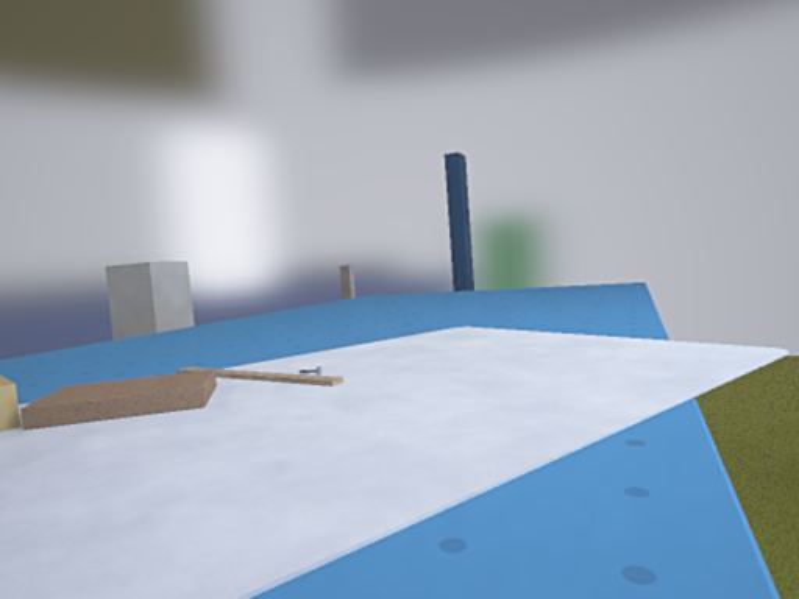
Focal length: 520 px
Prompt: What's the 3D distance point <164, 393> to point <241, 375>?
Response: 9.7 cm

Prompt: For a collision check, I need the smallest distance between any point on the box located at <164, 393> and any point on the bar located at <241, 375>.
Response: 2.8 cm

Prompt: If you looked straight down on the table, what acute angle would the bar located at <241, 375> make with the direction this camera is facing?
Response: 58 degrees

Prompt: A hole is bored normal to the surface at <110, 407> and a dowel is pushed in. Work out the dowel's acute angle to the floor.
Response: 0 degrees

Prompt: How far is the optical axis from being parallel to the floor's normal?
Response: 86 degrees

